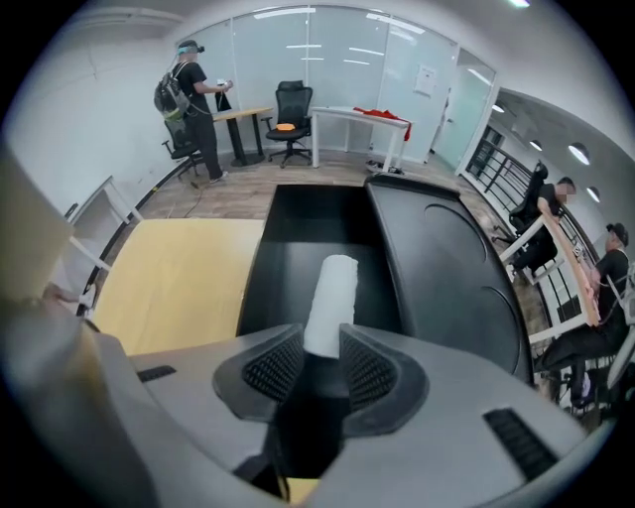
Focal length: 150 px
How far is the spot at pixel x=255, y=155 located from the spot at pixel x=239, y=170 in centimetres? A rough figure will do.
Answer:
53 centimetres
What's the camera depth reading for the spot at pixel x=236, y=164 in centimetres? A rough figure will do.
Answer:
189 centimetres
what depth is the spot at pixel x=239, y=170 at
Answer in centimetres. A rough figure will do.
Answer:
178 centimetres
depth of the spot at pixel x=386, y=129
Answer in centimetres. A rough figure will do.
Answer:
192 centimetres
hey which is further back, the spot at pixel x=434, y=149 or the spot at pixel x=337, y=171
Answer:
the spot at pixel x=434, y=149
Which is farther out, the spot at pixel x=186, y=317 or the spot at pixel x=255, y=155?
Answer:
the spot at pixel x=255, y=155
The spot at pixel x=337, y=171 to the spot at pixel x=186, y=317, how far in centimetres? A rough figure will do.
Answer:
202 centimetres
